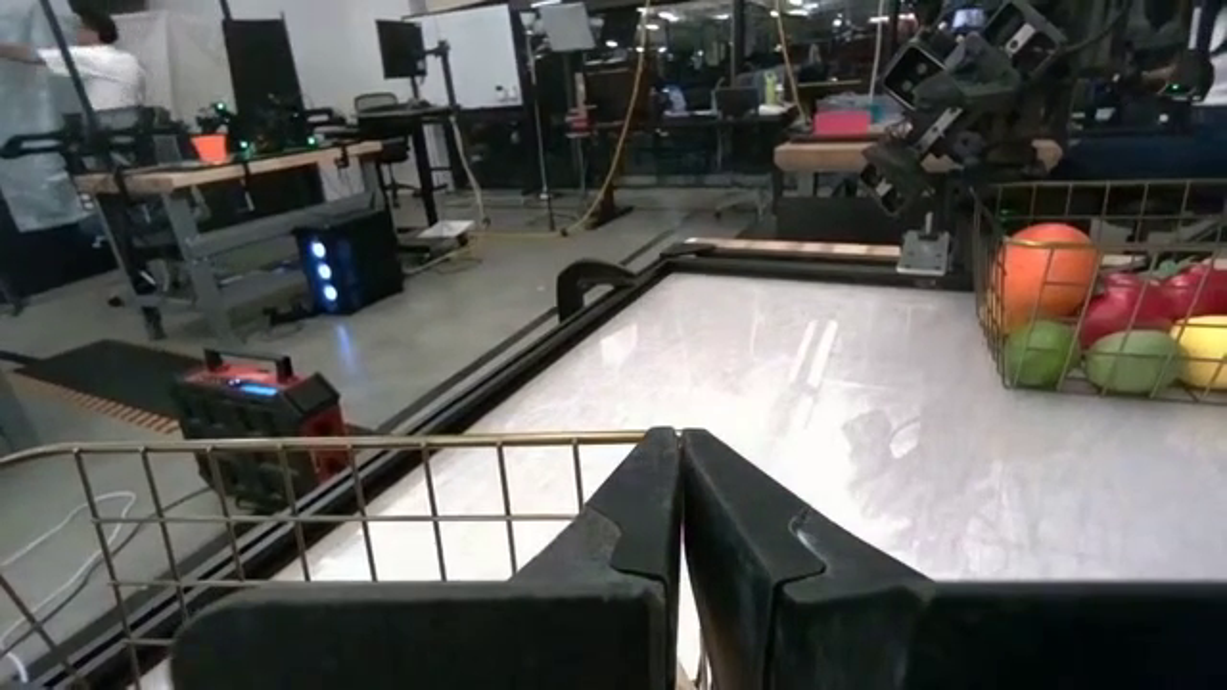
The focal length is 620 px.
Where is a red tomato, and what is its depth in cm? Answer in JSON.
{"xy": [1195, 288], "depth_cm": 45.7}
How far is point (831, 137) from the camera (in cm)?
211.1
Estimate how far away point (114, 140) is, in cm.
281.7
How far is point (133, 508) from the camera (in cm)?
185.8
